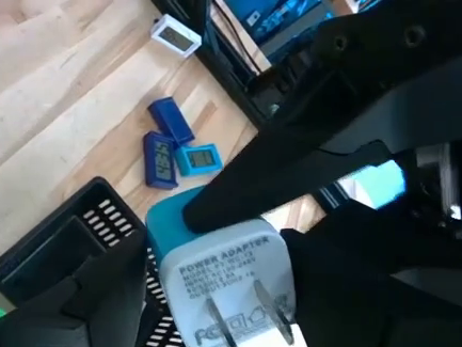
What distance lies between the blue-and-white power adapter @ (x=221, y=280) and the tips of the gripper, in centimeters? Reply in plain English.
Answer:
Distance from the claw tips to the blue-and-white power adapter @ (x=221, y=280) is estimated at 2.5 centimeters.
